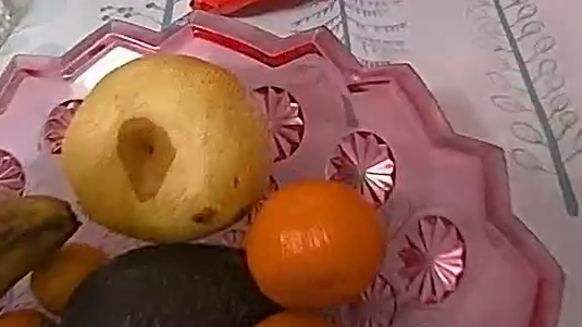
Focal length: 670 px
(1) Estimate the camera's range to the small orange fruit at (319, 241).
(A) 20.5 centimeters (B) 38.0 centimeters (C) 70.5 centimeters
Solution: A
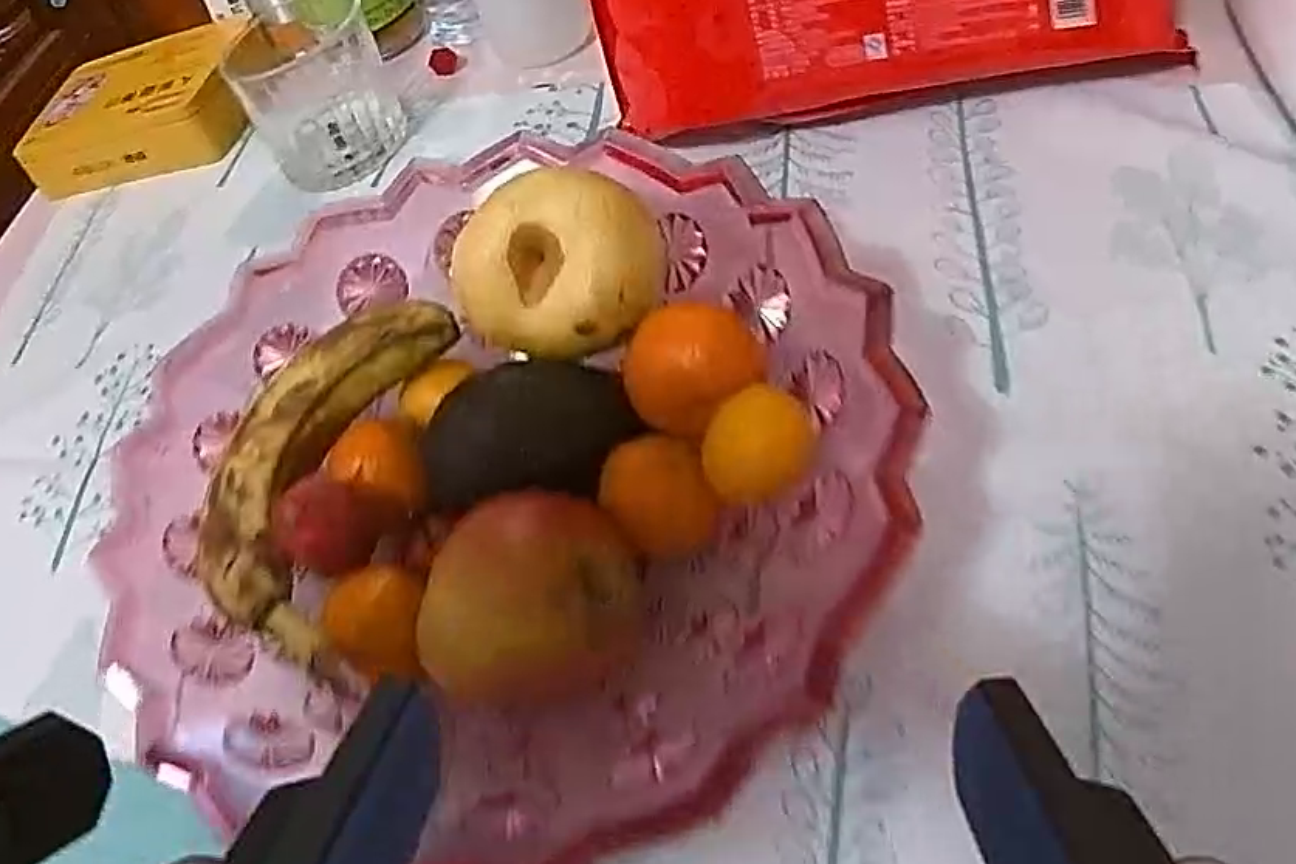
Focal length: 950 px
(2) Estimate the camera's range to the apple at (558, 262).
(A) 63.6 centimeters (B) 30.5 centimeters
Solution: B
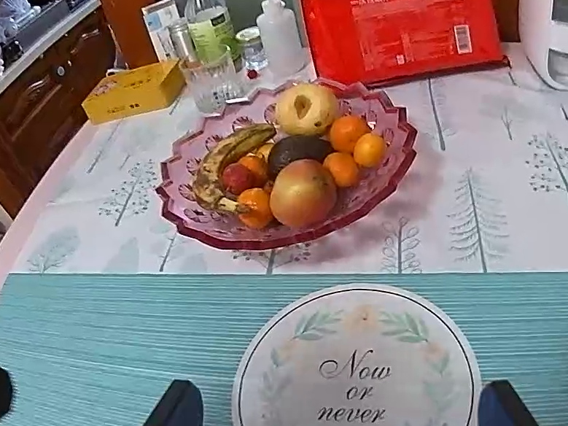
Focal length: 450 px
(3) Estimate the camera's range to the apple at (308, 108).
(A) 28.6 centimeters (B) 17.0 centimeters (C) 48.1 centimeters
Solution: C
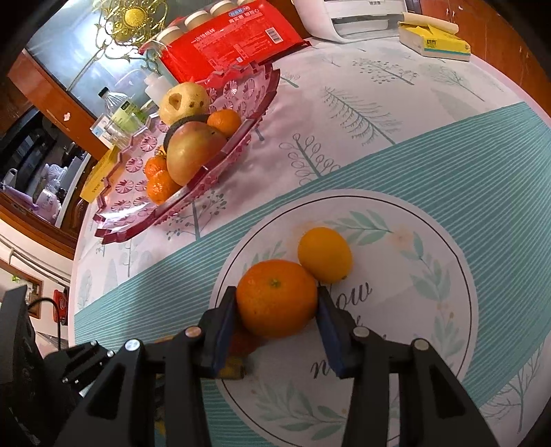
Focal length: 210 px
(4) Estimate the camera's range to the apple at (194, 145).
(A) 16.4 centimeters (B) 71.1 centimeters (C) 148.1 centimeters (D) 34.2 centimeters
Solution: A
